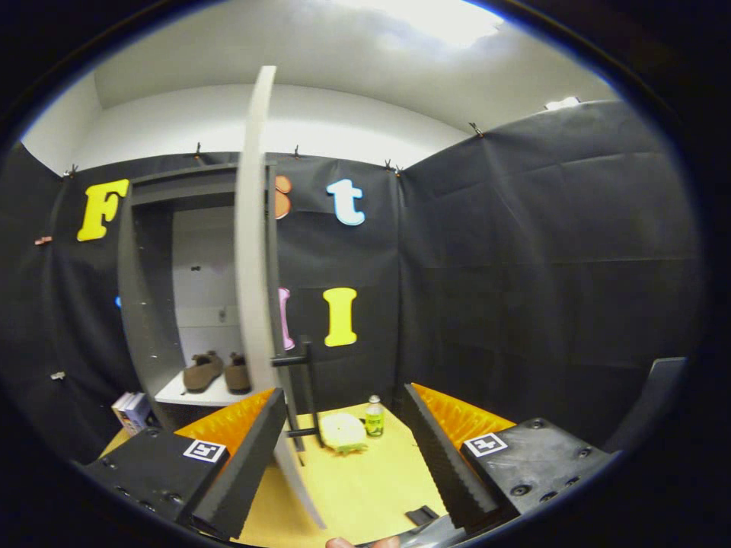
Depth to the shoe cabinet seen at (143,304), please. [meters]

The shoe cabinet seen at (143,304) sits about 0.431 m away.

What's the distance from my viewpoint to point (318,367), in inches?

It's 42.6 in away.

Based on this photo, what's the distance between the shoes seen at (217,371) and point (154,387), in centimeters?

Close to 21.3 cm.

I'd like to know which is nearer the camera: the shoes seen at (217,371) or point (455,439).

The closer one is point (455,439).

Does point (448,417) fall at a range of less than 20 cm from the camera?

yes

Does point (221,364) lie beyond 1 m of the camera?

no

